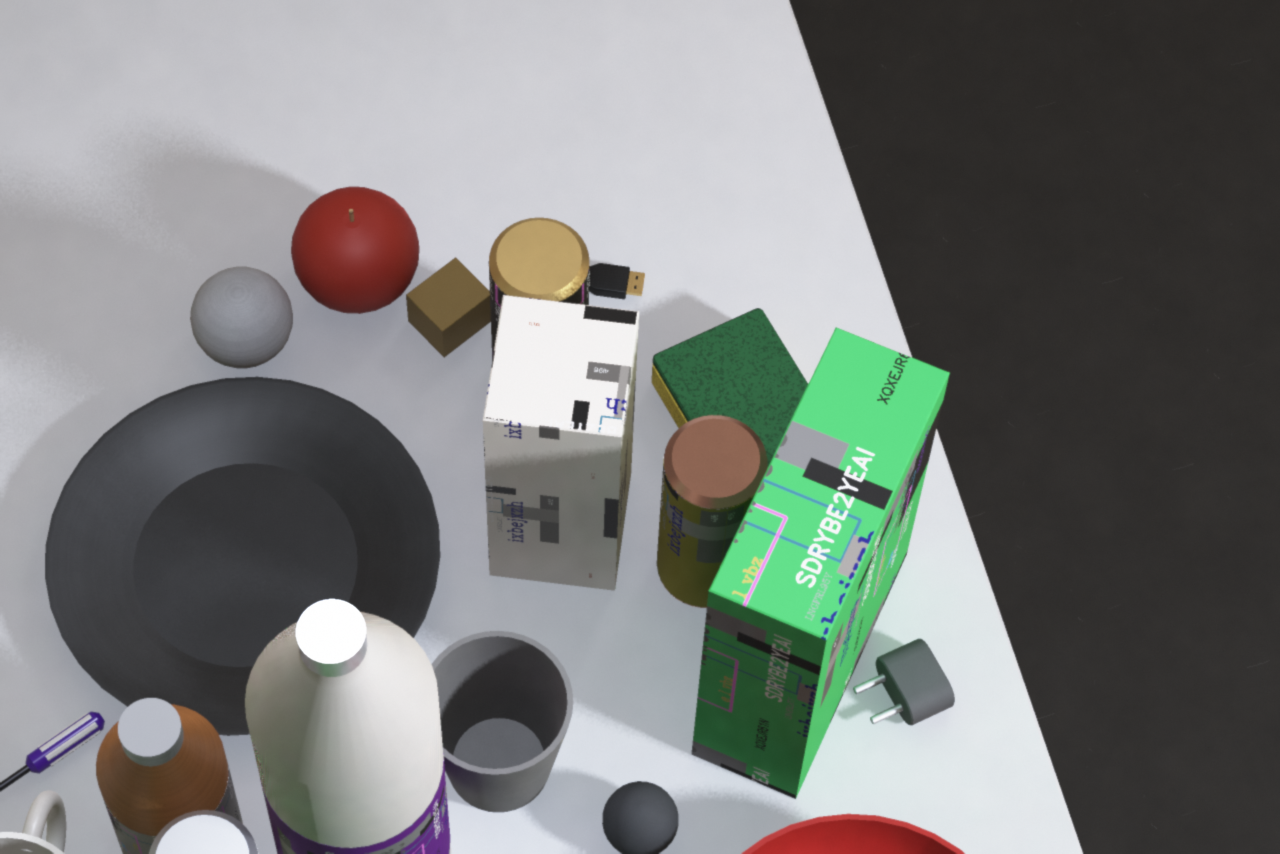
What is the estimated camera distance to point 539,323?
160.6 centimetres

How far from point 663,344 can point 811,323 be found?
8.5 centimetres

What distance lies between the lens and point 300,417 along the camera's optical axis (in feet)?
5.82

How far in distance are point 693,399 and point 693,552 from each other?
4.70 inches

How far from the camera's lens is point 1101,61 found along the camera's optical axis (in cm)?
272.0

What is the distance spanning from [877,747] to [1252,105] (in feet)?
3.79

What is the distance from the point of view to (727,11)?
1.92 metres

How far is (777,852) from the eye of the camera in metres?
1.64

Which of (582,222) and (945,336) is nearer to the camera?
(582,222)

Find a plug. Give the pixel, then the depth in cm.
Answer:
(615,281), 182.4 cm

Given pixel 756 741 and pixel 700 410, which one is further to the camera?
pixel 700 410

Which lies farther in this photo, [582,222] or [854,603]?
[582,222]

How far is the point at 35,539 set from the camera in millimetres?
1752

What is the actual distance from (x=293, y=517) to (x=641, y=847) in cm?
27.4

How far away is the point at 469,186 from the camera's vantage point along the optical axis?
1.86m

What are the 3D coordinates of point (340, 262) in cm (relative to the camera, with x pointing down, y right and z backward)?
(-9.1, -16.5, -176.7)

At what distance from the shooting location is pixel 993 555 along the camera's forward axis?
2.51 meters

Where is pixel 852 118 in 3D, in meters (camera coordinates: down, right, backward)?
(-0.258, 0.178, -2.688)
